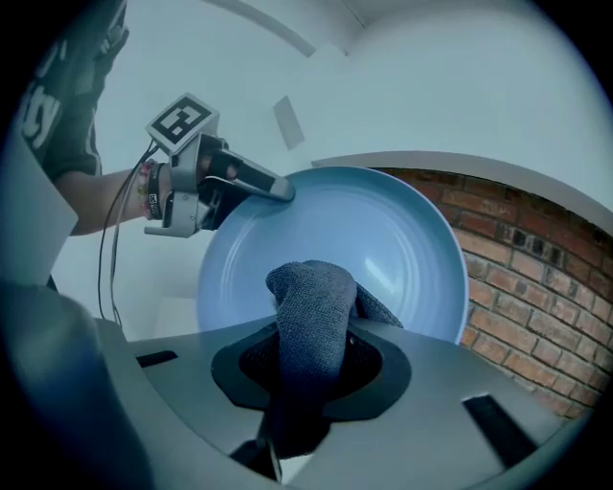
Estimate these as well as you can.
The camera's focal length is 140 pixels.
> Estimate, in the real 3D scene, the distance from point (321, 143) to point (259, 216). Tell me briefly.
About 539 millimetres.
> Which is nearer to the camera, would you say: point (214, 127) or point (321, 143)? Answer in a sentence.
That would be point (214, 127).
> which of point (318, 143) and point (412, 144) does the camera see from farther away
Answer in a sentence.
Point (318, 143) is the farther one.
> Tell me the distance between the camera and point (303, 185). Answer in a sentence.
Its depth is about 174 millimetres.
